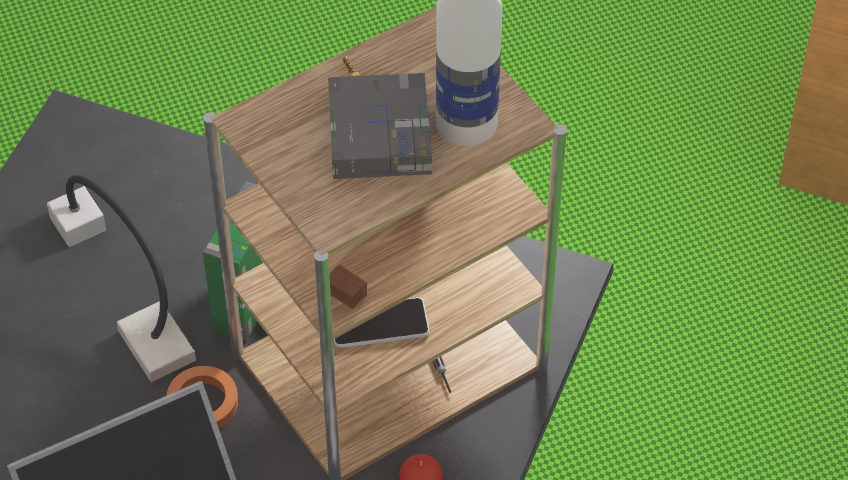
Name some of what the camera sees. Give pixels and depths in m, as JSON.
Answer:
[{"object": "phone", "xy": [389, 325], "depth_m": 3.335}]

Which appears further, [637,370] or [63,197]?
[637,370]

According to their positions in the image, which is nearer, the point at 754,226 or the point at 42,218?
the point at 42,218

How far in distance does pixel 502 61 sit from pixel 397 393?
1.746 meters

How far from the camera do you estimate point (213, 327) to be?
3.586 metres

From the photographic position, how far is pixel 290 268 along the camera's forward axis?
3168 millimetres

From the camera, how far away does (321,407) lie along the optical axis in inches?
137.27

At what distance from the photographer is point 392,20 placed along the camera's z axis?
5.181 metres

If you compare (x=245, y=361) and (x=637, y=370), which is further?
(x=637, y=370)

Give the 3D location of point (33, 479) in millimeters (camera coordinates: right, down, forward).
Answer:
(-584, 358, 3251)

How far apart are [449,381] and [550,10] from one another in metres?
1.873

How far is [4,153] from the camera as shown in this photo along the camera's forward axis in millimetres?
4931

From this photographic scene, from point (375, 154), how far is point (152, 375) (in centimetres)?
72.8

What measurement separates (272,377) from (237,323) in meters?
0.114

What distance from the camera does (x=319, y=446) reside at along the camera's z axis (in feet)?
11.293

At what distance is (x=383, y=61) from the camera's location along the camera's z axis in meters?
3.151

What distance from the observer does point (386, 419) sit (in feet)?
11.394

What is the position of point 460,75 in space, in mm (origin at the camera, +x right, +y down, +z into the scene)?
(49, -222, 2938)
